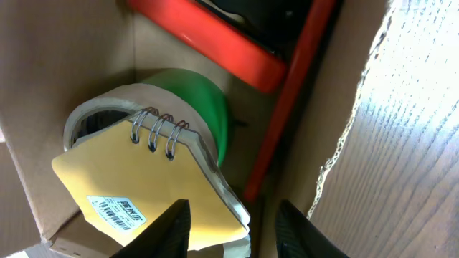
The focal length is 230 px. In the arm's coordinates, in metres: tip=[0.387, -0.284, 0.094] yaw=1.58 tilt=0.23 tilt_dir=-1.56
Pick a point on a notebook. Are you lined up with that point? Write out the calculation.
Notebook: pixel (142, 165)
Going straight down, the gripper lands at: (259, 119)
Gap right in the image ≈ -0.042 m
Gap up in the image ≈ 0.010 m (measured parallel to the ground, though from here the point appears below the landing spot)
Image right, in the arm's axes = (cos(yaw), sin(yaw)) = (cos(1.58), sin(1.58)) = (-0.009, 1.000)
Image up, in the arm's axes = (-sin(yaw), cos(yaw)) = (-1.000, -0.009)
Move = gap right × image right + gap up × image up = -0.042 × (-0.009, 1.000) + 0.010 × (-1.000, -0.009) = (-0.010, -0.042) m
New position = tip + move = (0.387, -0.284) + (-0.010, -0.042) = (0.377, -0.326) m
Length of the move = √((-0.010)² + (-0.042)²) = 0.043 m
Lined up (within 0.02 m)? 0.043 ≥ 0.02, so no
